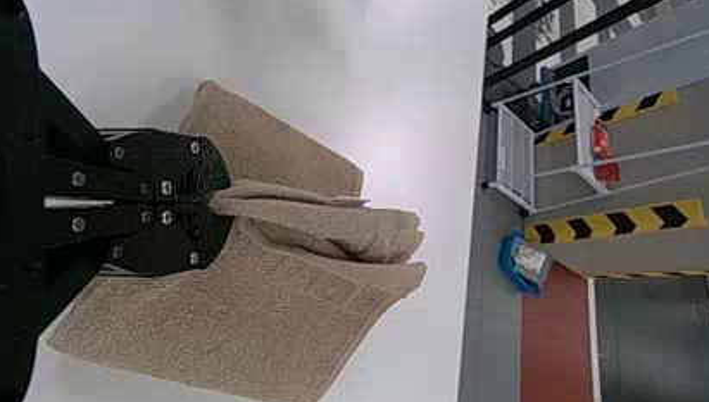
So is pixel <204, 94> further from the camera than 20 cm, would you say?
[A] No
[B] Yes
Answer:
B
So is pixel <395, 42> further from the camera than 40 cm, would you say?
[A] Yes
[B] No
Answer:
A
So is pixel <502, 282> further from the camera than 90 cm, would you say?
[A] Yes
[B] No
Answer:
A
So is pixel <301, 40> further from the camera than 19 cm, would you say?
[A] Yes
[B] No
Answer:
A
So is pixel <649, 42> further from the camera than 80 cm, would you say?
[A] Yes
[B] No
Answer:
A
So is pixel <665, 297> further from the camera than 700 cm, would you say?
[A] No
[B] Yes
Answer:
A
